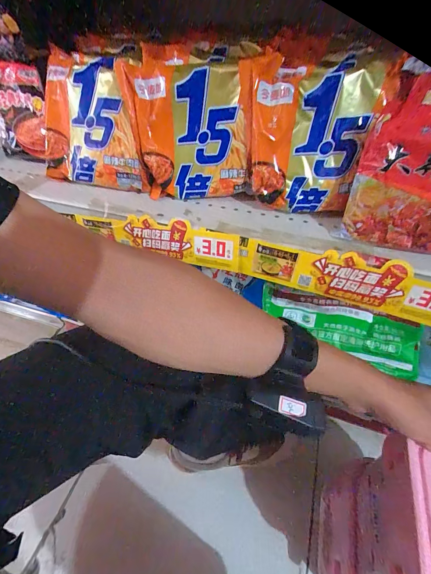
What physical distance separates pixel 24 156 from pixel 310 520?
84.7cm

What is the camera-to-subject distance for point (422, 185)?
28.7cm

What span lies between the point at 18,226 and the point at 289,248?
0.852ft

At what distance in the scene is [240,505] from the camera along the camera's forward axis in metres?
0.620

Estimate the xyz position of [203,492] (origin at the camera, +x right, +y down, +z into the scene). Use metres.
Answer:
(-0.025, 0.449, 0.636)

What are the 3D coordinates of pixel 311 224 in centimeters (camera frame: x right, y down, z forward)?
(12.0, -7.9, 36.5)

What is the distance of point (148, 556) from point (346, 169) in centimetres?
76.6

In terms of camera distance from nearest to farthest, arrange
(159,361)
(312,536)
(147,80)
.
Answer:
(159,361) → (147,80) → (312,536)

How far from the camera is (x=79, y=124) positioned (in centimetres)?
39.0

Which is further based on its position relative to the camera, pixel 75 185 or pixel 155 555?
pixel 155 555

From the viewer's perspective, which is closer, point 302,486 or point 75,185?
point 75,185

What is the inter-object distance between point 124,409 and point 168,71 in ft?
1.381

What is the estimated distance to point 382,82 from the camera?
306 millimetres

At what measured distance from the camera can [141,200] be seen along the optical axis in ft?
1.377

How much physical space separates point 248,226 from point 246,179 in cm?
6.2

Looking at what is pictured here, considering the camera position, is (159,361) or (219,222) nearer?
(159,361)

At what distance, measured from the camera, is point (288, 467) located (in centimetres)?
62.7

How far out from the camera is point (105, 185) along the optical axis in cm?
41.8

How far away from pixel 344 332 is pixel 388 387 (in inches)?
6.66

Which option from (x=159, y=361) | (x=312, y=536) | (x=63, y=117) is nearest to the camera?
(x=159, y=361)

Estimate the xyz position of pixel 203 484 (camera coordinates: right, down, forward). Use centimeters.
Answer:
(-2.7, 43.6, 64.2)

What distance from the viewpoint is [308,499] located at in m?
0.596

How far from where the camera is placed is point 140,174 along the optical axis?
1.287 feet
